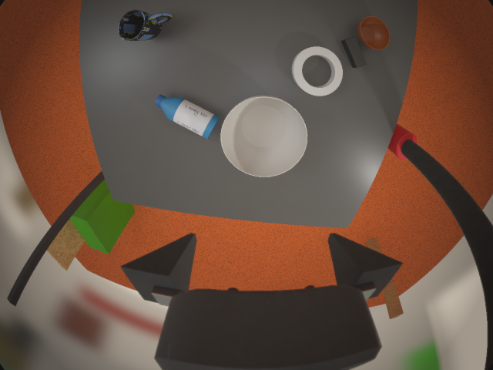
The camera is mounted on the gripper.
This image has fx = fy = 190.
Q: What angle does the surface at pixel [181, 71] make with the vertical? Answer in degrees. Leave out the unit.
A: 90
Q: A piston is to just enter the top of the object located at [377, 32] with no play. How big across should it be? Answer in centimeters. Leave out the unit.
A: 7.7
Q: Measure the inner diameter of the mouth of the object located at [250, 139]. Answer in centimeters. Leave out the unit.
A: 17.6
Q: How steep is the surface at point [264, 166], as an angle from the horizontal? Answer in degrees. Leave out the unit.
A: 74
